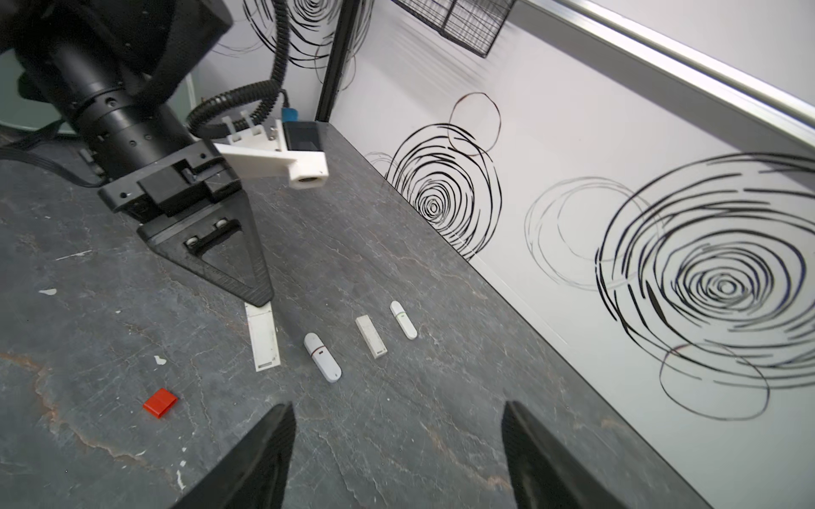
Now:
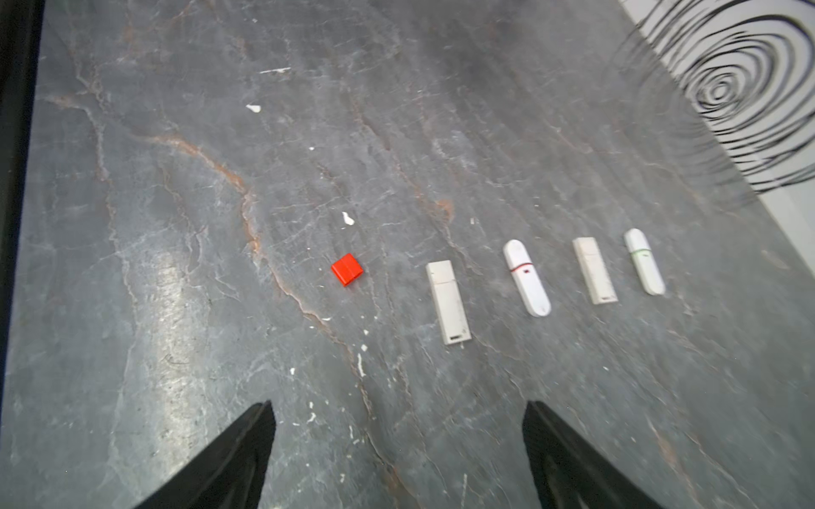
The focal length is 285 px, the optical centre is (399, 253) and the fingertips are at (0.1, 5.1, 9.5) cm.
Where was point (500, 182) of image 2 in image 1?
[297, 295]
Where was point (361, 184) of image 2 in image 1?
[172, 328]
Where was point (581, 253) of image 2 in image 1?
[360, 327]
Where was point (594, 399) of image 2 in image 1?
[382, 424]
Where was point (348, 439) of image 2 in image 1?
out of view
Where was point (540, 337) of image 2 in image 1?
[338, 395]
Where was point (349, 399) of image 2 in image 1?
out of view
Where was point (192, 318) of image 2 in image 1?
out of view
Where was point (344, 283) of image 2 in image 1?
[159, 415]
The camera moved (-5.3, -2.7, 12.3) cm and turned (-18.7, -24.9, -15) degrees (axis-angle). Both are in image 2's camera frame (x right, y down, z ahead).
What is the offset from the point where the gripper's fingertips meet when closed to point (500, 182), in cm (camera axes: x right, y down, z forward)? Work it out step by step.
In image 1: (297, 295)
Lens distortion: small
Corrected for the turn = (297, 295) rotated by (18.7, 24.9, 15) degrees = (429, 190)
Shift in x = 429 - 500 = -71 px
Pixels from centre = 429 - 399 = 30 px
Depth = (focal length * move right - pixels from centre * move ahead) / shift = (285 * (-5.3) - 30 * 12.3) / (-71) = (-1510.5 - 369) / (-71) = -1879.5 / (-71) = 26.5 cm
Right of the camera ~ 9.4 cm
Down from the camera ~ -6.2 cm
From the fingertips = (right, down, depth) - fingertips = (9.4, -6.2, 26.5) - (0.1, 5.1, 9.5) = (9.3, -11.3, 17.0) cm
Between the fingers? no
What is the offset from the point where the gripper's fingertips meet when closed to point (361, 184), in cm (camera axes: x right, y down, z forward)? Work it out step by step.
In image 1: (172, 328)
Lens distortion: small
Corrected for the turn = (172, 328) rotated by (18.7, 24.9, 15) degrees = (332, 193)
Shift in x = 332 - 361 = -29 px
Pixels from centre = 332 - 399 = -67 px
Depth = (focal length * move right - pixels from centre * move ahead) / shift = (285 * (-5.3) - (-67) * 12.3) / (-29) = (-1510.5 - (-824.1)) / (-29) = -686.4 / (-29) = 23.7 cm
Right of the camera ~ -3.1 cm
Down from the camera ~ -5.3 cm
From the fingertips = (right, down, depth) - fingertips = (-3.1, -5.3, 23.7) - (0.1, 5.1, 9.5) = (-3.2, -10.4, 14.2) cm
Between the fingers? no
